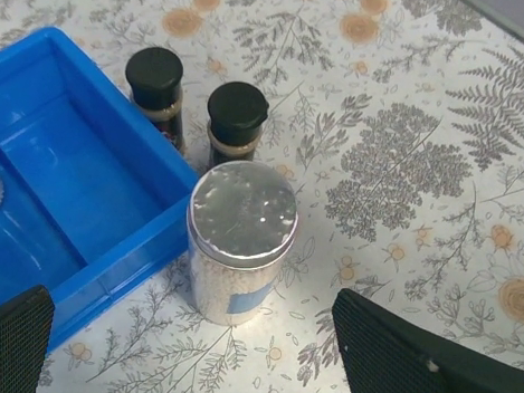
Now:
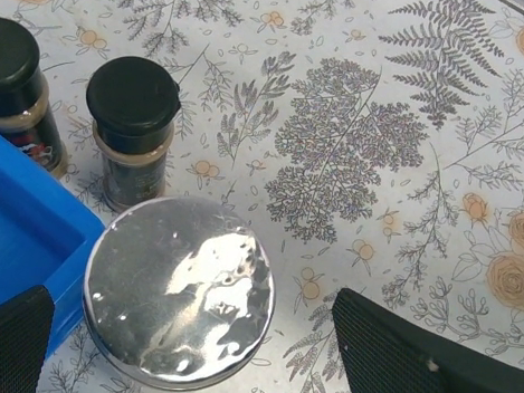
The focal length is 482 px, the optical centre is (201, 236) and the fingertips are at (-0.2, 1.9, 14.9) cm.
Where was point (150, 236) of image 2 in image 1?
[232, 180]
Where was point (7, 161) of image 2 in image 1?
[150, 137]
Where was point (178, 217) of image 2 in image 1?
[250, 173]
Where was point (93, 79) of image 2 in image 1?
[212, 94]
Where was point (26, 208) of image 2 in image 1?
[154, 172]
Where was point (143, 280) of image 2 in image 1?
[225, 204]
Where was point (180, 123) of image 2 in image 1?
[270, 136]
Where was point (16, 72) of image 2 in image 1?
[167, 81]
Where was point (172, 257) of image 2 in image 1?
[243, 195]
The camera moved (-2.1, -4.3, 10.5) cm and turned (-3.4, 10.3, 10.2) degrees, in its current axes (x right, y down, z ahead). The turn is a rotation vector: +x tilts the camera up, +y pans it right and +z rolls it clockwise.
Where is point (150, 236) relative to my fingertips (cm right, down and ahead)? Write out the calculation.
Same point in image 1: (232, 180)
Lens distortion: small
With the camera's turn undone = (232, 180) rotated by (3.4, -10.3, -10.2) degrees = (132, 153)
Parallax in y = 153 - 236 = -83 px
Pixels from centre = 153 - 236 = -83 px
Depth = (focal length · move down - pixels from centre · move ahead) / parallax = (482 · (-4.3) - (-83) · 10.5) / (-83) = (-2072.6 - (-871.5)) / (-83) = -1201.1 / (-83) = 14.5 cm
Right of the camera = (x - centre x) · depth / focal length = (150 - 201) · 14.5 / 482 = -1.5 cm
Down from the camera = (y - centre y) · depth / focal length = (236 - 236) · 14.5 / 482 = 0.0 cm
From the fingertips = (right, down, depth) - fingertips = (-1.5, 0.0, 14.5) - (-0.2, 1.9, 14.9) = (-1.3, -1.9, -0.4) cm
Between the fingers? maybe
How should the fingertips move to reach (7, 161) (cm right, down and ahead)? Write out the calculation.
Same point in image 1: (150, 137)
Lens distortion: small
With the camera's turn undone = (150, 137) rotated by (3.4, -10.3, -10.2) degrees = (38, 121)
Parallax in y = 121 - 161 = -40 px
Pixels from centre = 121 - 236 = -115 px
Depth = (focal length · move down - pixels from centre · move ahead) / parallax = (482 · (-4.3) - (-115) · 10.5) / (-40) = (-2072.6 - (-1207.5)) / (-40) = -865.1 / (-40) = 21.6 cm
Right of the camera = (x - centre x) · depth / focal length = (7 - 201) · 21.6 / 482 = -8.7 cm
Down from the camera = (y - centre y) · depth / focal length = (161 - 236) · 21.6 / 482 = -3.4 cm
From the fingertips = (right, down, depth) - fingertips = (-8.7, -3.4, 21.6) - (-0.2, 1.9, 14.9) = (-8.5, -5.3, 6.7) cm
Between the fingers? no
